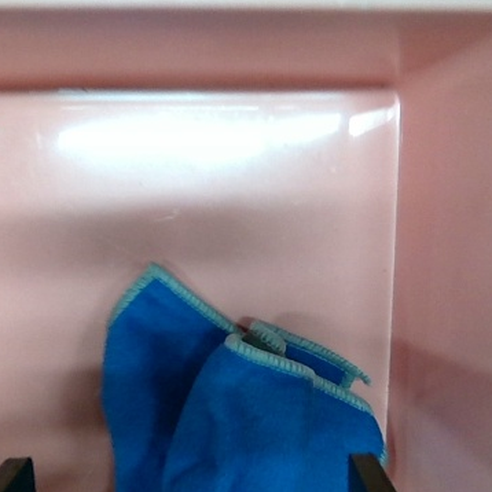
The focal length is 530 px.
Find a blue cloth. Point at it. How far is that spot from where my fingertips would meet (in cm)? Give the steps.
Where the fingertips would meet: pixel (193, 462), depth ~ 16.4 cm
Blue cloth: pixel (235, 437), depth ~ 23.2 cm
Ahead = object depth - fingertip depth = 23.2 - 16.4 = 6.8 cm
Right of the fingertips ~ 1.4 cm
Down from the fingertips ~ 1.4 cm
Distance = sqrt(ahead**2 + right**2 + down**2) = sqrt(6.8**2 + 1.4**2 + 1.4**2) = 7.1 cm
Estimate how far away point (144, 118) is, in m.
0.25
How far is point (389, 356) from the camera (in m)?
0.28
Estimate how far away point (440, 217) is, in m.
0.23
